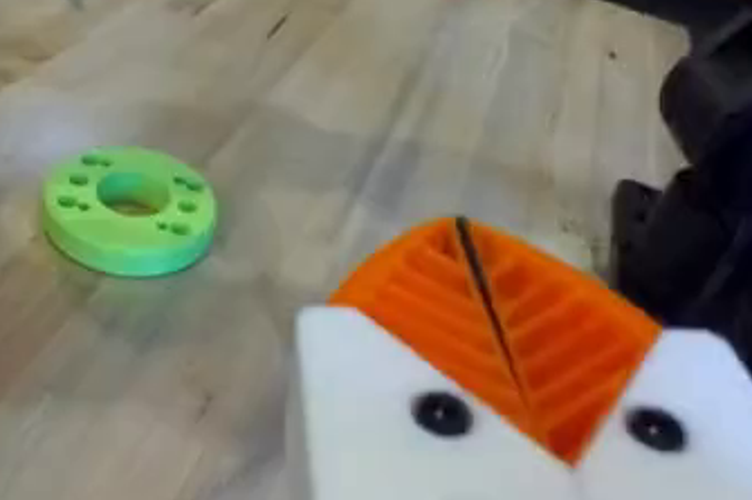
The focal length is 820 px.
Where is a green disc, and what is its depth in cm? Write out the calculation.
Position in the image: (129, 205)
Edges: (43, 213), (214, 213)
Size in pixels = 214 - 43 = 171 px
Actual size ≈ 8.4 cm
Distance from the camera = focal length * actual size / size in pixels = 820 * 8.4 / 171 = 40.3 cm
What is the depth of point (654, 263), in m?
0.441
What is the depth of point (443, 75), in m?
0.652
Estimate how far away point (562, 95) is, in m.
0.671
